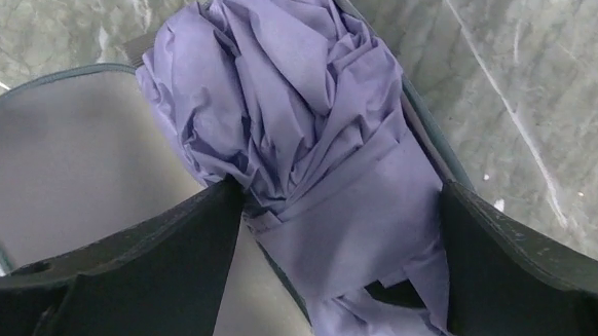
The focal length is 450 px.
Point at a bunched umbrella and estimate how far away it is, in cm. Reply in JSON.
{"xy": [303, 82], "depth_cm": 12.5}
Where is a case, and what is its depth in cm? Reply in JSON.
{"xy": [57, 154], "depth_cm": 13.2}
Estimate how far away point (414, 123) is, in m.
0.158
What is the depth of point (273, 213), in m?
0.139
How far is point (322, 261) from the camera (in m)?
0.140
